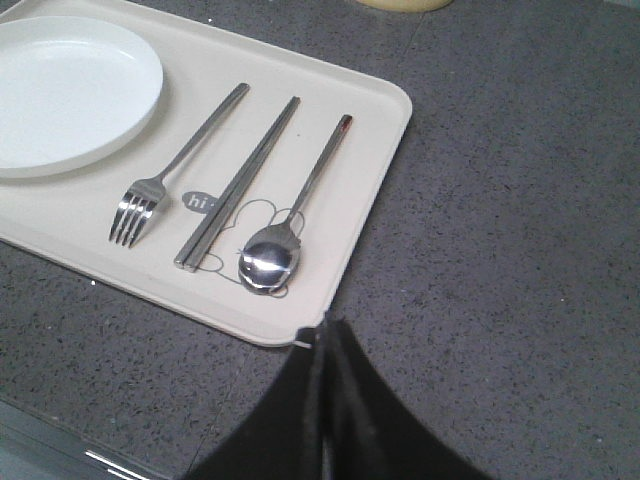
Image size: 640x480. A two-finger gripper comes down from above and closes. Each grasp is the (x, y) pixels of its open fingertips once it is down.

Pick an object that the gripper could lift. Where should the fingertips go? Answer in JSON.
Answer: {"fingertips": [[260, 204], [330, 252]]}

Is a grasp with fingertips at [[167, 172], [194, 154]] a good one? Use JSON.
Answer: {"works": false, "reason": "too_narrow"}

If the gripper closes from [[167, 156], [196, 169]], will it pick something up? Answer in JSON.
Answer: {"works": true}

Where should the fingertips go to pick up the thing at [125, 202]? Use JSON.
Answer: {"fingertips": [[165, 157], [198, 168]]}

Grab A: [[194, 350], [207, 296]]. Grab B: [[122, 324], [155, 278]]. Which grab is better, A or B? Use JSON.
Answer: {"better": "A", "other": "slips"}

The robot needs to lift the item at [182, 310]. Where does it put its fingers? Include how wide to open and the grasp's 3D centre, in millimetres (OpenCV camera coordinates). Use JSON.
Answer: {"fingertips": [[195, 344], [217, 306]], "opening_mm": 27, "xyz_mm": [-66, 57, 295]}

